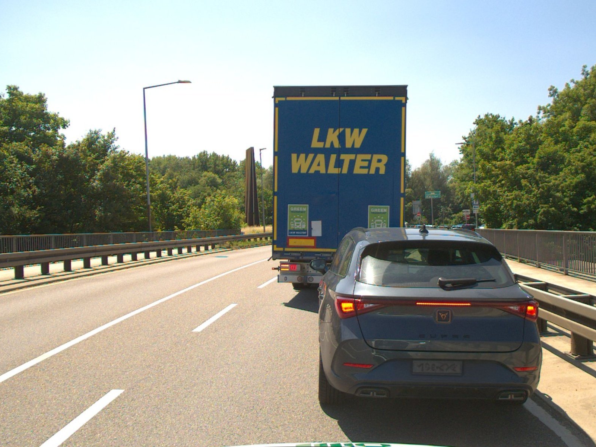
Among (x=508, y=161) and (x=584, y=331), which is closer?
(x=584, y=331)

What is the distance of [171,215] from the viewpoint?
45.9 m

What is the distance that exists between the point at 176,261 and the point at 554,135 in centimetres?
3822

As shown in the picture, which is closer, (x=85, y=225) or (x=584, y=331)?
(x=584, y=331)

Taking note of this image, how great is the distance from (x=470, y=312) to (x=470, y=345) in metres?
0.22

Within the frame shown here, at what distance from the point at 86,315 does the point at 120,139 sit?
27.6 meters

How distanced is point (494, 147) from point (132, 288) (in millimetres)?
45641

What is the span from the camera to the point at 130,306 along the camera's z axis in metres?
11.1

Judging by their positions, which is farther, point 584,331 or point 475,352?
point 584,331

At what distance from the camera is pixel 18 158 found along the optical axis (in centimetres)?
3253

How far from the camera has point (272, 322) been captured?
936 centimetres

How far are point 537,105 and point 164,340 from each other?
67.1 metres

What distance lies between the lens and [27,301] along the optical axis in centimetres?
1188

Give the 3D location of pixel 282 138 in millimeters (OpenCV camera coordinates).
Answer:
(-310, -1576, 11668)

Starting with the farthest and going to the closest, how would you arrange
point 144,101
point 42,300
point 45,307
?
point 144,101
point 42,300
point 45,307

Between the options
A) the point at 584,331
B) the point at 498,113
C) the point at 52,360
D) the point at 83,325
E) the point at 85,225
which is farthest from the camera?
the point at 498,113

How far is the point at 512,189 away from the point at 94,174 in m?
31.1

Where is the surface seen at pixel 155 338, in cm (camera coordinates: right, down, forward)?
(-185, 144, 791)

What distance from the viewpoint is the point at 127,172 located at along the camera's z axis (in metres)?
34.3

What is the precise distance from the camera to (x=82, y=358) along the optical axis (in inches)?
265

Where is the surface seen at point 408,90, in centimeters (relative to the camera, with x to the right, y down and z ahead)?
(209, -241, 1136)

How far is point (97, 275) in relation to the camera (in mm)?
17888

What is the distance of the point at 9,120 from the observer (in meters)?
32.9
